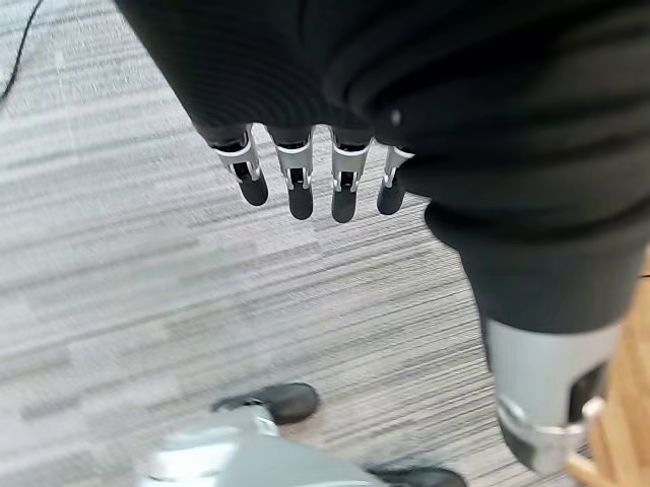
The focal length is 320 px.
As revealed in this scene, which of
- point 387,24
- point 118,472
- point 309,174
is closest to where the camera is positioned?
point 387,24

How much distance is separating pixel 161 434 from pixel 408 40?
591mm

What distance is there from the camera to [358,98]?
2.61 inches

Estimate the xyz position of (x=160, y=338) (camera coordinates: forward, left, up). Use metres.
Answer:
(0.495, 0.264, -0.118)

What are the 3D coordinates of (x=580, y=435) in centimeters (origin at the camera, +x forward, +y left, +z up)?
(7.5, -5.9, -4.1)

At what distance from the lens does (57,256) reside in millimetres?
497

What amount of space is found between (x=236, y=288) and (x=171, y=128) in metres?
0.28

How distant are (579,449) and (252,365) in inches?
23.06

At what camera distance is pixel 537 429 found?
2.91 inches

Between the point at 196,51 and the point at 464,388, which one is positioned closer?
the point at 196,51

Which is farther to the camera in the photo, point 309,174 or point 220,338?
point 220,338

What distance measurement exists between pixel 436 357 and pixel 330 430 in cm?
21.3

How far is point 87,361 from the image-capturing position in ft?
1.59

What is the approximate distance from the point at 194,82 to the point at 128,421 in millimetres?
568

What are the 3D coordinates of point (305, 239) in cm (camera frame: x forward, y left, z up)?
(54.1, 4.5, 3.8)

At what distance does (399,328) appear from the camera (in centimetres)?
54.6

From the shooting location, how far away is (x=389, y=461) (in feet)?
1.71

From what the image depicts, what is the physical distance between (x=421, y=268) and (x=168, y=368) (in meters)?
0.45

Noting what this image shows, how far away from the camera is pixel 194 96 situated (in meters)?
0.08

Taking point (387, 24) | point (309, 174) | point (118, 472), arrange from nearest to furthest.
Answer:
point (387, 24) → point (309, 174) → point (118, 472)

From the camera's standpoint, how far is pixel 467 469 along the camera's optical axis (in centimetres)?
53.3

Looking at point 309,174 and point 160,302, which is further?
point 160,302

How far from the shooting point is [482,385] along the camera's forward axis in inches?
21.68
